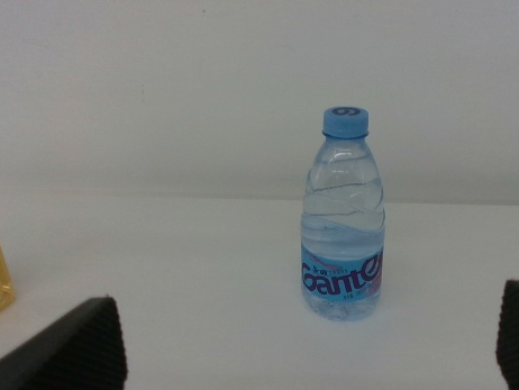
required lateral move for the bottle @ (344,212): right
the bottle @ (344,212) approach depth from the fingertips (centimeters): 22.4
